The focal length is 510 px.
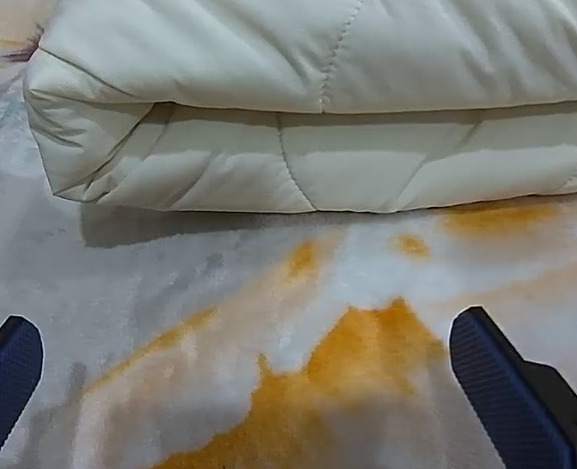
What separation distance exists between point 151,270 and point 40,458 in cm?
7.4

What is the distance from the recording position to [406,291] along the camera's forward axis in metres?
0.15

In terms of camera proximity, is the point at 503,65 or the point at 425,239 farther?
the point at 425,239

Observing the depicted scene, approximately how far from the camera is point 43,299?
0.16 m

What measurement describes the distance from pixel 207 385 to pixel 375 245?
0.07 meters

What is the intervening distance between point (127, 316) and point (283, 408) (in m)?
0.06

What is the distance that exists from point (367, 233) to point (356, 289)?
22 mm

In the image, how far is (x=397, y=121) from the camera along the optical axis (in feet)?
0.47

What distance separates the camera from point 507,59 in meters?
0.12

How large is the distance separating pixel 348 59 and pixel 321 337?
0.08m

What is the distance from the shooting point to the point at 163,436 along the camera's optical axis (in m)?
0.13

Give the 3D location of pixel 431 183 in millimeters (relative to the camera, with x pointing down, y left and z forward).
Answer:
(-15, -45, 156)

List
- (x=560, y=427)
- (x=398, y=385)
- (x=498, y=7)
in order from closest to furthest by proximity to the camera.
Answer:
(x=560, y=427), (x=498, y=7), (x=398, y=385)

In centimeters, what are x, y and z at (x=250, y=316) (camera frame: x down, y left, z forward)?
(2.5, 1.1, 15.4)

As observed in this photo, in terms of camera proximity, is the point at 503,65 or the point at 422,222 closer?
the point at 503,65

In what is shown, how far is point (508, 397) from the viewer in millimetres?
88

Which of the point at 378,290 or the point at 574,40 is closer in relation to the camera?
the point at 574,40

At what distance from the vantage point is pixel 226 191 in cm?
15.5

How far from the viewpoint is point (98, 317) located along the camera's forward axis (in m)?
0.16

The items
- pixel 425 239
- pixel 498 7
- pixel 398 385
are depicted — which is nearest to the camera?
pixel 498 7

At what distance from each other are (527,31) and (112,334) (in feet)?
0.49

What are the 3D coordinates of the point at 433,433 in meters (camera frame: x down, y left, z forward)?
(0.053, -0.038, 0.123)

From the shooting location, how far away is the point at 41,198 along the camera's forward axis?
19.7cm
